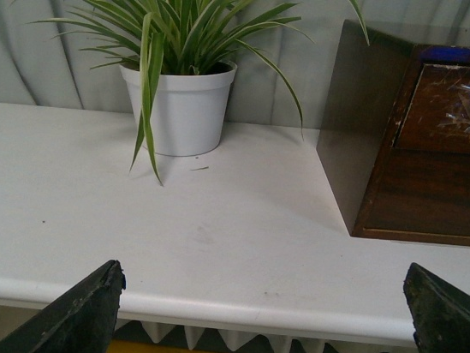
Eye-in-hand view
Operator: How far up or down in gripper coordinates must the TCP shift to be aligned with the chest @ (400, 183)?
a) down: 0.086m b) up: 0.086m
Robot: a
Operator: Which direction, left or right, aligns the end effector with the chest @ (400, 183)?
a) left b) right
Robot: b
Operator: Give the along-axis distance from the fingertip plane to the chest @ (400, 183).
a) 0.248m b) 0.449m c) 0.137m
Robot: a
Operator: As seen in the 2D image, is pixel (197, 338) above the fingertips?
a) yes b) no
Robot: b
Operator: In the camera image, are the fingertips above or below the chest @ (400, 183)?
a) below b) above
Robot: a
